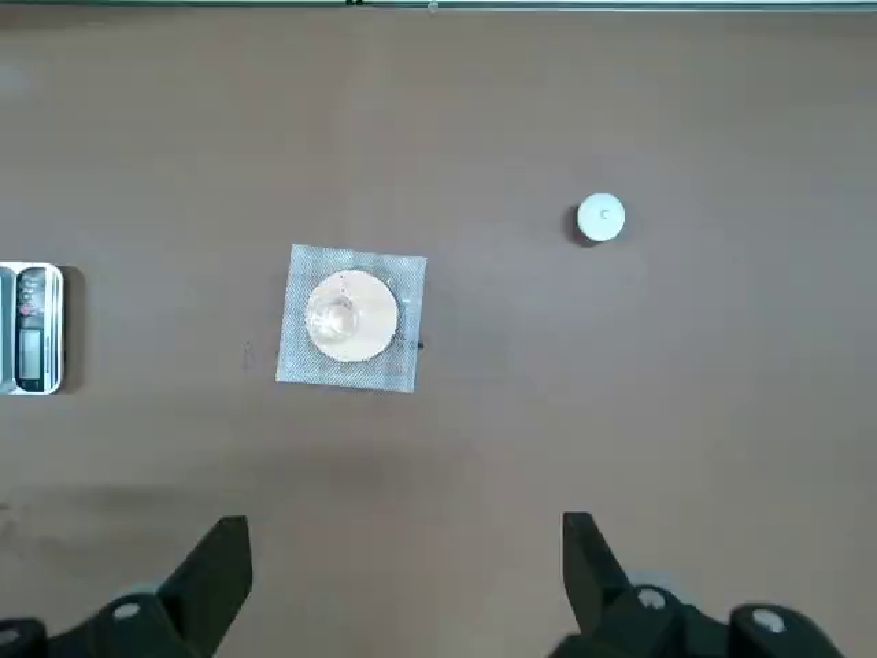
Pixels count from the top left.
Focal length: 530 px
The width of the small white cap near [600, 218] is 5.5 cm.
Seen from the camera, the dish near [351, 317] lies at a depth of 47.9 cm.
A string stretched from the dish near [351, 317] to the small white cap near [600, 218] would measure 30.0 cm.
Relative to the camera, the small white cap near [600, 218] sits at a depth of 58.5 cm.
